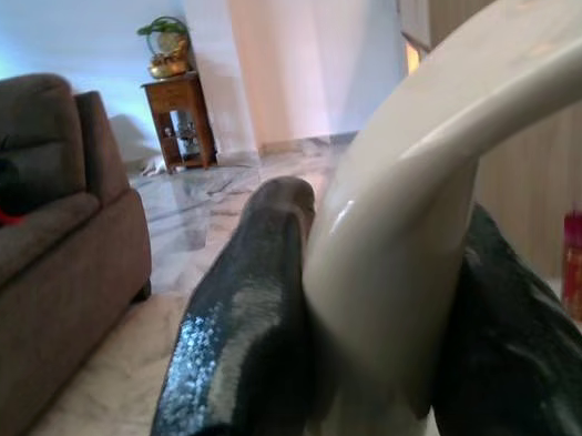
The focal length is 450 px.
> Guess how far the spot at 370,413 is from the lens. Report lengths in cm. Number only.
7
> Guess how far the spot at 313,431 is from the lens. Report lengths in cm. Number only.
7
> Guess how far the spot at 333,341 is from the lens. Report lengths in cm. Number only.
6
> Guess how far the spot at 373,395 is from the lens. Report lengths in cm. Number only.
7
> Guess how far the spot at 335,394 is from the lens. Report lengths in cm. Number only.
7
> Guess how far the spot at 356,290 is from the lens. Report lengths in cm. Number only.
6
